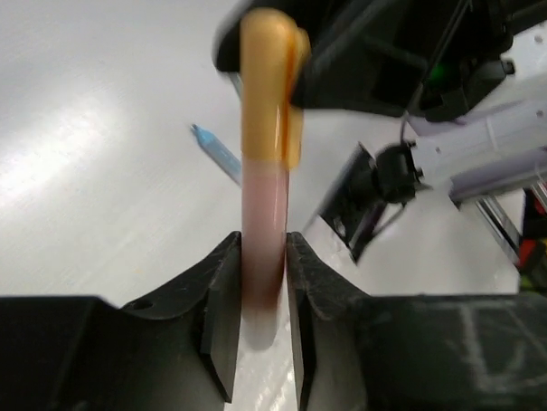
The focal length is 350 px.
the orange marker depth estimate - 3.8 inches
